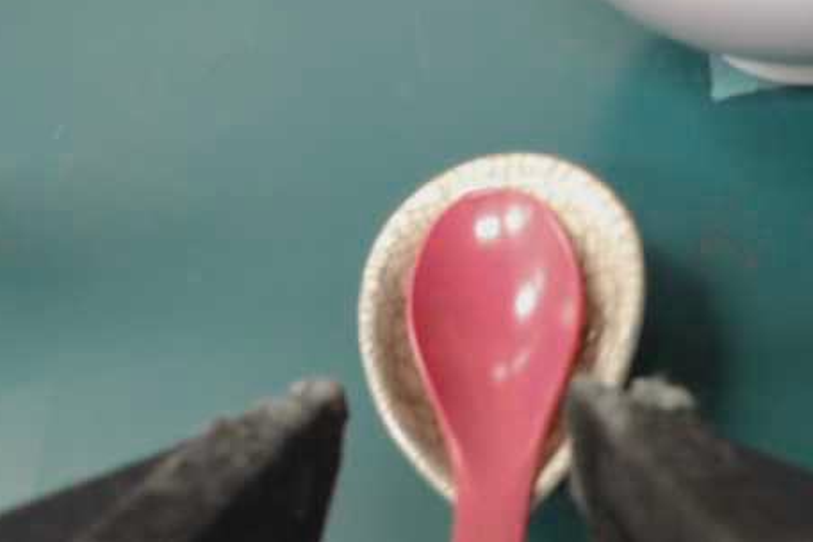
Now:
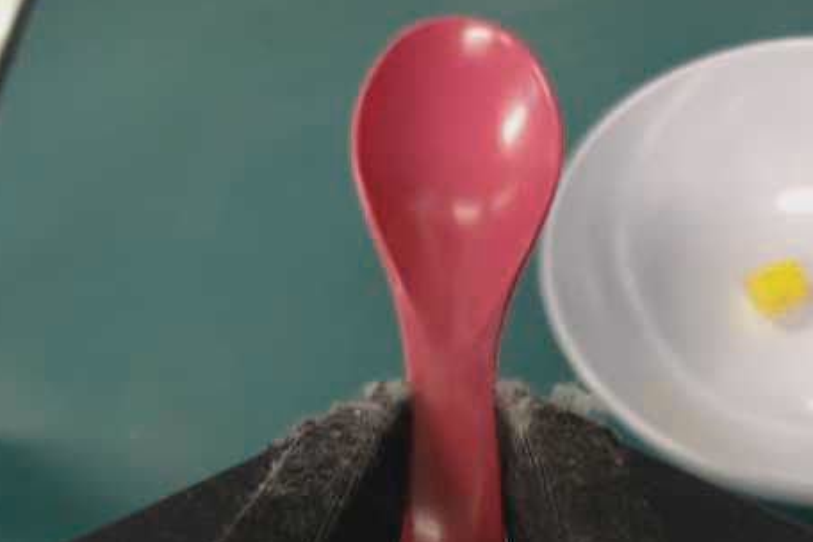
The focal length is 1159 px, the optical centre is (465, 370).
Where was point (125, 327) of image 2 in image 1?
[65, 66]
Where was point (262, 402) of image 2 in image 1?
[217, 110]
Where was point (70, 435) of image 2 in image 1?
[6, 172]
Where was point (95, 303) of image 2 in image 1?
[32, 50]
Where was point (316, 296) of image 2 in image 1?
[273, 6]
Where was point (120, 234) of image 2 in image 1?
out of view
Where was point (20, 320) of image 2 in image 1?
out of view
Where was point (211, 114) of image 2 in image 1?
out of view
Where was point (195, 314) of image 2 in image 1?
[140, 43]
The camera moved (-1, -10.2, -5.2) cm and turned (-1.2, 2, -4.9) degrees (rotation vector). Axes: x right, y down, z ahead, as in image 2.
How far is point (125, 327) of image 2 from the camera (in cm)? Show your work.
Match in image 1: (65, 66)
Lens distortion: small
Without the rotation = (65, 66) rotated by (1.2, -2, 4.9) degrees = (46, 0)
Parallax in y = 0 - 327 = -327 px
Pixels from centre = 0 - 370 = -370 px
Depth = (focal length · move down - pixels from centre · move ahead) / parallax = (1159 · (-10.2) - (-370) · (-5.2)) / (-327) = (-11821.8 - 1924) / (-327) = -13745.8 / (-327) = 42.0 cm
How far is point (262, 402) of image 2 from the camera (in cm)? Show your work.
Match in image 1: (217, 110)
Lens distortion: small
Without the rotation = (217, 110) rotated by (1.2, -2, 4.9) degrees = (198, 60)
Parallax in y = 60 - 402 = -342 px
Pixels from centre = 60 - 370 = -310 px
Depth = (focal length · move down - pixels from centre · move ahead) / parallax = (1159 · (-10.2) - (-310) · (-5.2)) / (-342) = (-11821.8 - 1612) / (-342) = -13433.8 / (-342) = 39.3 cm
